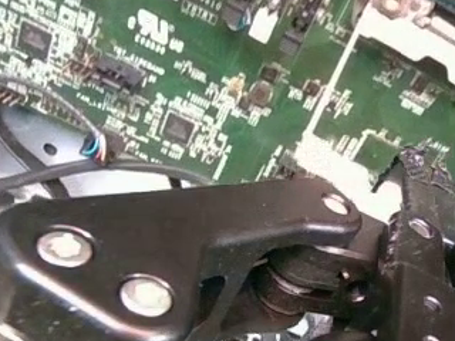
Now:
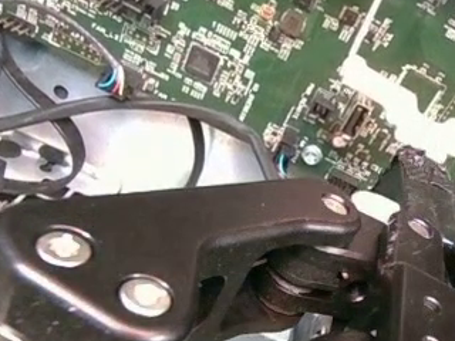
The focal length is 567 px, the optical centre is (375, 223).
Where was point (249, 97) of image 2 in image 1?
[223, 157]
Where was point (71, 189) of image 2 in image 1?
hidden
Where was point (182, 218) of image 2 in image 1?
on the gripper
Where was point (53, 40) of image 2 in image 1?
[41, 108]
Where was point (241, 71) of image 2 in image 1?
[214, 135]
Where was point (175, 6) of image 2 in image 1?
[152, 79]
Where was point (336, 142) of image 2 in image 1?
hidden
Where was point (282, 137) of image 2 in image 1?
hidden
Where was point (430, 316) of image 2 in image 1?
on the gripper
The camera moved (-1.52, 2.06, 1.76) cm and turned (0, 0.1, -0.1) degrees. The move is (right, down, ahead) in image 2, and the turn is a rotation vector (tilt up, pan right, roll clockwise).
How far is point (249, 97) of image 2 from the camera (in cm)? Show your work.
In image 1: (223, 157)
Lens distortion: small
With the camera's turn undone = (223, 157) rotated by (0, -0.1, 0.1) degrees = (222, 157)
Disparity in y = 157 − 97 = 60 px
Pixels from centre = 157 − 223 = -66 px
Depth = (focal length × move down − pixels from centre × move ahead) / disparity = (567 × 2.06 − (-66) × 1.76) / 60 = (1168.02 − (-116.16)) / 60 = 1284.18 / 60 = 21.4 cm
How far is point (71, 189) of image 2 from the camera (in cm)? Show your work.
In image 1: hidden, so can't triangulate
Depth by eye ≈ 24.4 cm
